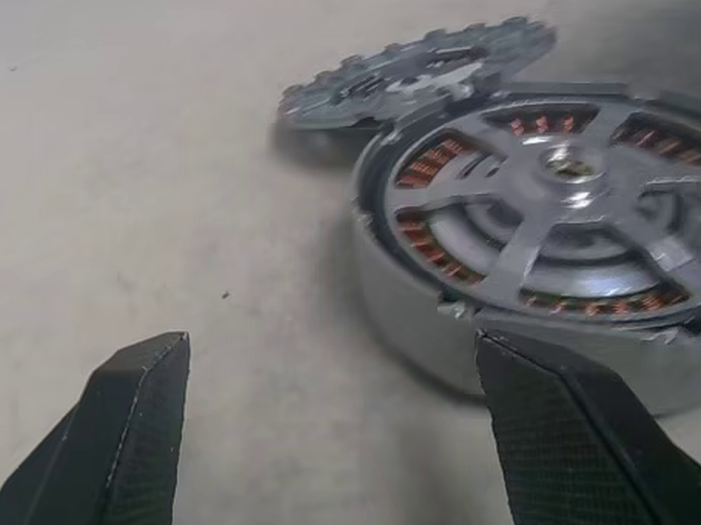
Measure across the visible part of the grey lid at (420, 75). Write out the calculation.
Real span ≈ 8.8 cm
Edges: (282, 118), (553, 35)
Apparent span = √((553 − 282)² + (118 − 35)²) = 283 px
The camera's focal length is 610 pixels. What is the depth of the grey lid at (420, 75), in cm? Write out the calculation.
Depth = focal length × real span / apparent span = 610 × 8.8 / 283 = 19.0 cm
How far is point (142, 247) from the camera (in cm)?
17.4
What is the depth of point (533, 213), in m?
0.13
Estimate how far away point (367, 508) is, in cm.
10.9
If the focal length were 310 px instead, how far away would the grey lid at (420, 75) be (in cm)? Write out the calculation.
Depth = focal length × real span / apparent span = 310 × 8.8 / 283 = 9.6 cm
